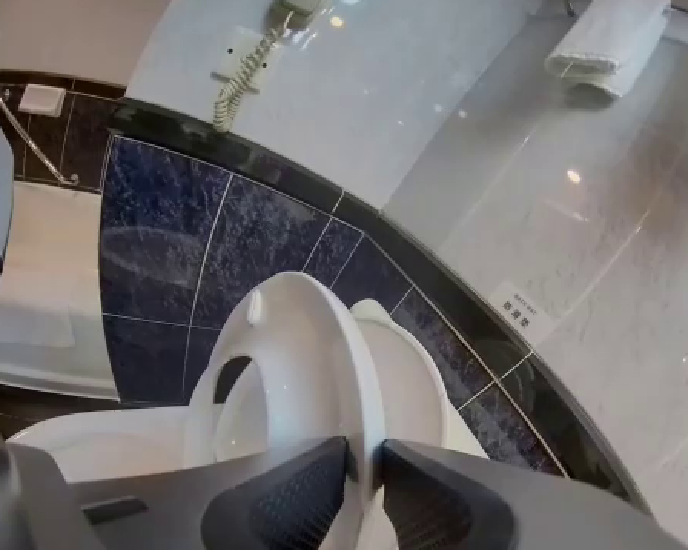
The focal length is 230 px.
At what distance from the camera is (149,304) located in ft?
1.582

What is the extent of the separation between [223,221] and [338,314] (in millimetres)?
443

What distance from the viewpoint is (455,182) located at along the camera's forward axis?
42.9 centimetres

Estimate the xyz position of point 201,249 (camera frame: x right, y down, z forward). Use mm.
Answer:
(-307, -64, 476)

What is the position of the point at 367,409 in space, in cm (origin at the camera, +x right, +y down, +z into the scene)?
(1.0, 6.2, 9.5)

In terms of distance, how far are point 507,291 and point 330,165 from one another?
41.2 centimetres

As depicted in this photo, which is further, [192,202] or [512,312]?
[192,202]

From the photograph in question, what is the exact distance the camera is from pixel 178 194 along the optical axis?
1.310ft

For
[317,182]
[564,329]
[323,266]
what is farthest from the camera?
[323,266]

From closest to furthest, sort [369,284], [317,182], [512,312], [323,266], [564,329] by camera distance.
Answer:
[564,329] → [512,312] → [317,182] → [369,284] → [323,266]

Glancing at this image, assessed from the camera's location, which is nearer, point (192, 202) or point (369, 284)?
point (192, 202)

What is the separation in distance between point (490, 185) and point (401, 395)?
0.385 metres

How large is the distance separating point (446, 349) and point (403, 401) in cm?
20.2

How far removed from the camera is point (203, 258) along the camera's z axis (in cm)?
48.8

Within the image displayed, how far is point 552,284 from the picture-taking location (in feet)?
0.817

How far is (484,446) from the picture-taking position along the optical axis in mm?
244

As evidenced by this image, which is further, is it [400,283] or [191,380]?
[191,380]

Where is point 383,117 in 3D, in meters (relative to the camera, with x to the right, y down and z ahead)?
(0.075, -0.335, 0.458)

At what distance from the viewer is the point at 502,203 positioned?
33.9 centimetres

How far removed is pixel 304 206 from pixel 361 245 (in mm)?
180

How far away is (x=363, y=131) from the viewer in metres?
0.464

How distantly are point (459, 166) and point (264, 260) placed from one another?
47.1 centimetres

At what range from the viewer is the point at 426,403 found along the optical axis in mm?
168
